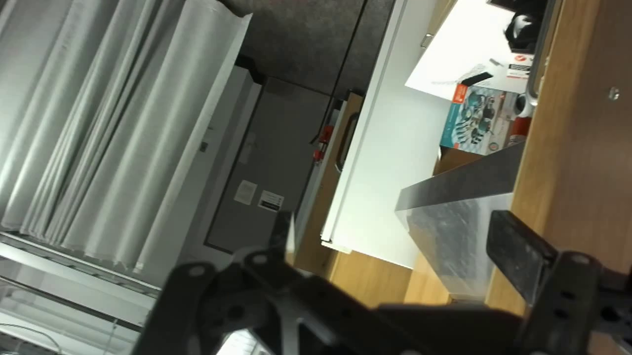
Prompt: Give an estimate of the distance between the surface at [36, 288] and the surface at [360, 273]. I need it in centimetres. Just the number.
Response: 229

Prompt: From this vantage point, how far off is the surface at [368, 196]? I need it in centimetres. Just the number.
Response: 185

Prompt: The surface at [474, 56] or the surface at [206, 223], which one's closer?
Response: surface at [474, 56]

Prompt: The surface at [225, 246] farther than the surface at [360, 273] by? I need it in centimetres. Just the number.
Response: 158

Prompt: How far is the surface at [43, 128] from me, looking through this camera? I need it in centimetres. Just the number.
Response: 270

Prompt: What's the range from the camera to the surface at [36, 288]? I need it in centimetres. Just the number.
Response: 255

